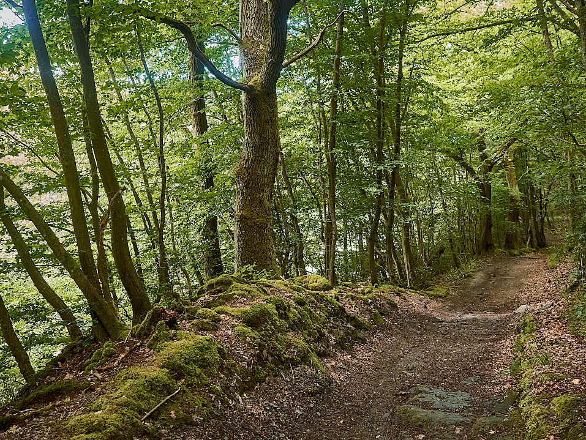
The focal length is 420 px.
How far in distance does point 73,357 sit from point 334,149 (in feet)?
27.8

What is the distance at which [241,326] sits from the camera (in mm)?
5761

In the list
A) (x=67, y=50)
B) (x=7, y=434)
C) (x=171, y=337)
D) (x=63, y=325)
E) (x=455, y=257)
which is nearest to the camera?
(x=7, y=434)

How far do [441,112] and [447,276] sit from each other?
24.6ft

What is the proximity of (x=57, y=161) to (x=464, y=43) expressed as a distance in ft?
41.0

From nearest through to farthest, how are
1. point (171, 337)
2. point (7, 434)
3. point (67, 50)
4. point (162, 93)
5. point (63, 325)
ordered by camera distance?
1. point (7, 434)
2. point (171, 337)
3. point (67, 50)
4. point (63, 325)
5. point (162, 93)

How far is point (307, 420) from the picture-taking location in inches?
205

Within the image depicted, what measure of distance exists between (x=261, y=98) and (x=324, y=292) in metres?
4.47

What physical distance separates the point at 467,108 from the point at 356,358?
9.90 m

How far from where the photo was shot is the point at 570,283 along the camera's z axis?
8.93 metres

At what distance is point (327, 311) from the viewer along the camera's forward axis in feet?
26.9

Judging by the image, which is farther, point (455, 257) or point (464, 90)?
point (455, 257)

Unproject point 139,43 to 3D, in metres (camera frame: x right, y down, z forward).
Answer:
(-2.36, -2.74, 6.56)

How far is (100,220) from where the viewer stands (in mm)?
6235

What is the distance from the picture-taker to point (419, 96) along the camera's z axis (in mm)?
13886

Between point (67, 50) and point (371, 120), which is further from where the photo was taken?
point (371, 120)

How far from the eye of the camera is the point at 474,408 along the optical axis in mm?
5236

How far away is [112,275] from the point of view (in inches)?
358

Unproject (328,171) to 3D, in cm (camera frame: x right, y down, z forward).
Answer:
(101, -139, 1188)

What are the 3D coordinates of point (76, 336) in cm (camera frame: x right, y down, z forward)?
(-308, 165, 625)

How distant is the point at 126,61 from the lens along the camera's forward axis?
9.83 meters

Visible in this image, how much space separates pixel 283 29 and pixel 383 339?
6620 mm

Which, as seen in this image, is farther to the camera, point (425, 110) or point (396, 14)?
point (425, 110)
